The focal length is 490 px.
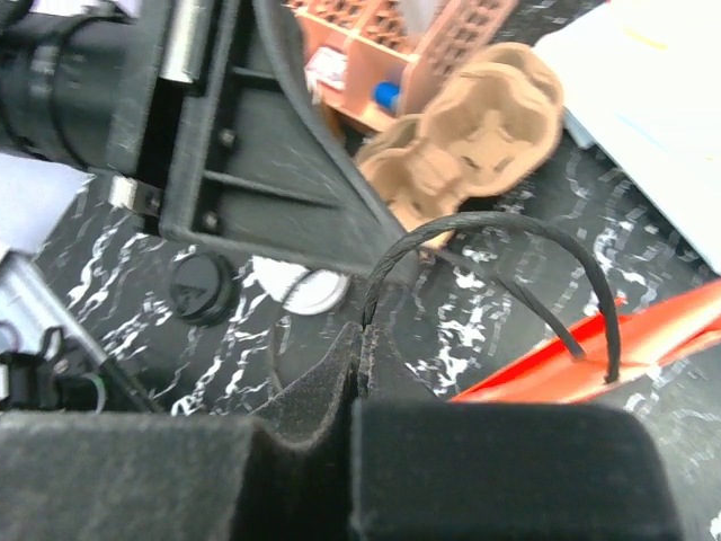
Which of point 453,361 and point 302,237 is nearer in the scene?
point 302,237

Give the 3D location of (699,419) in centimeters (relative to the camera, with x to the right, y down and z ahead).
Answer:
(27.5, 12.1, 37.5)

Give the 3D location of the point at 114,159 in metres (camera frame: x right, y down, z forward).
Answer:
(-0.078, -0.035, 0.160)

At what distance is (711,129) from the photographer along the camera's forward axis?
380 mm

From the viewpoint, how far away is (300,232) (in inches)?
7.00

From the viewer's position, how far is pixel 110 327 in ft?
2.135

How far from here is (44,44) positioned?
0.178 m

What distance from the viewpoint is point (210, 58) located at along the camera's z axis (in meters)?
0.166

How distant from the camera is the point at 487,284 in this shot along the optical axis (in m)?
0.473

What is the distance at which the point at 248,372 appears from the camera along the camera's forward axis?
552 millimetres

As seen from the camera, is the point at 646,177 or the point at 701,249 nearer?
the point at 701,249

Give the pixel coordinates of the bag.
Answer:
(644,338)

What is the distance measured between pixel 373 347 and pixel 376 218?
0.067 metres

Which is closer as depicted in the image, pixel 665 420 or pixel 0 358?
pixel 665 420

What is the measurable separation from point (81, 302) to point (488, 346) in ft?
1.805

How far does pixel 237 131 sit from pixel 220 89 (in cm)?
1.6

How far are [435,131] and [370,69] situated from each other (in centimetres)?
15.4

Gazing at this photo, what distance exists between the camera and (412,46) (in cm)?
48.2
